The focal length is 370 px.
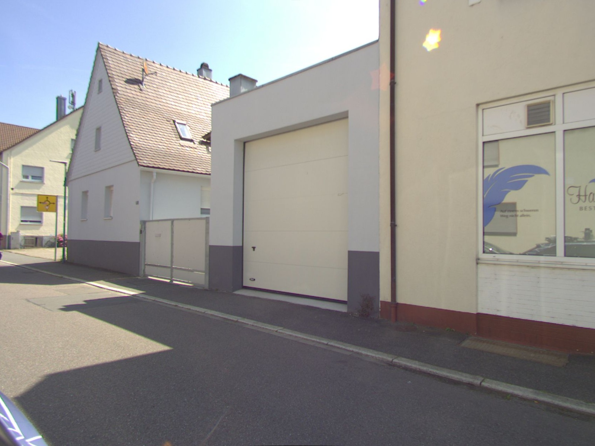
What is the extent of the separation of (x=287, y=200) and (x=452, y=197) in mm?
3735

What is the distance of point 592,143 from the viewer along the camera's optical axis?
4.64m

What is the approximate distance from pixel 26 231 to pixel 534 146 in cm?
3867

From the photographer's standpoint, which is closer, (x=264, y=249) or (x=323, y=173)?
(x=323, y=173)

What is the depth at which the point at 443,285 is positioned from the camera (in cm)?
566

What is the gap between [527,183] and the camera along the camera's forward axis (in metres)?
5.04

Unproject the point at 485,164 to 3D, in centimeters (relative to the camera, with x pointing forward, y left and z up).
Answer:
(541, -274, 82)

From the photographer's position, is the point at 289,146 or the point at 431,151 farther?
the point at 289,146

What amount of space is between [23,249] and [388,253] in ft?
120

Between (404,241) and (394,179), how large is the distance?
1.02 m

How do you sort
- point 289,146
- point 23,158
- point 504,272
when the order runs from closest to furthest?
point 504,272 < point 289,146 < point 23,158

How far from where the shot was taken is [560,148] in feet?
15.7

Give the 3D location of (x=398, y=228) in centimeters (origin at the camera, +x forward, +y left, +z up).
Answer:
(612, -166, -9)

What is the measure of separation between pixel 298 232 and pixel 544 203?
4.57 metres

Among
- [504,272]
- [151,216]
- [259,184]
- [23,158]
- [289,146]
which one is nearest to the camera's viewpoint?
[504,272]

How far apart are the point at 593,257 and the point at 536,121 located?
1845 millimetres

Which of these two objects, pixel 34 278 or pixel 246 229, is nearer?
pixel 246 229

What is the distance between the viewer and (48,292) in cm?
1006

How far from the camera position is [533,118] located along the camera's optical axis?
5.02 m

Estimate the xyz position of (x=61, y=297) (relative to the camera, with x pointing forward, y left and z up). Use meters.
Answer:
(9.17, 5.83, -1.79)

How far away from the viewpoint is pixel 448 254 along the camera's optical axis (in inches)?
222

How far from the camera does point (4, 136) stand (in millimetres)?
42107

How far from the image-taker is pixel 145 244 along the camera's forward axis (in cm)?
1250
